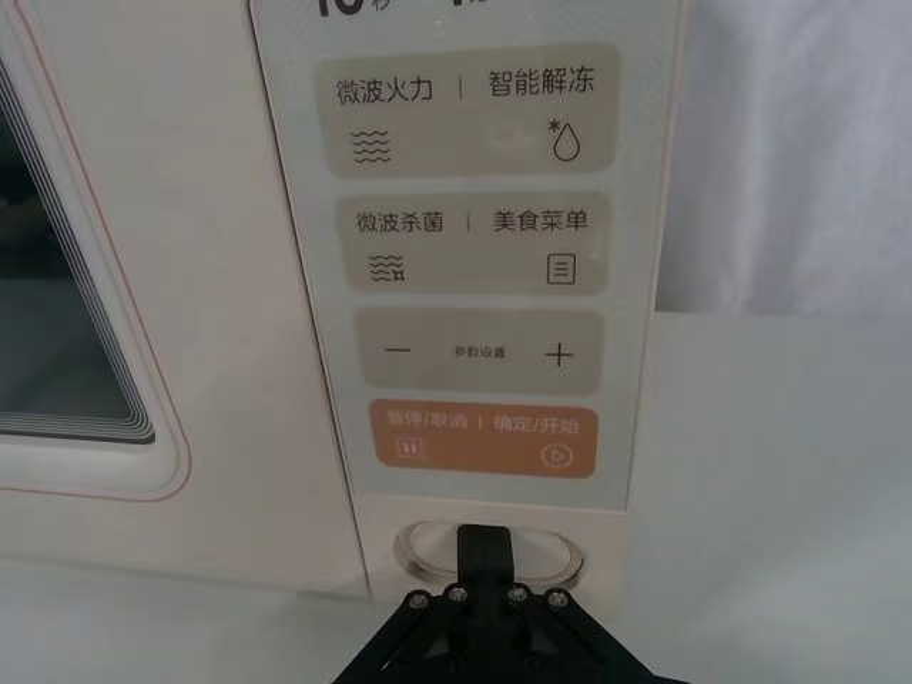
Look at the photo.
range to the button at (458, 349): 5.4 inches
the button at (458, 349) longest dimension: 2.3 inches
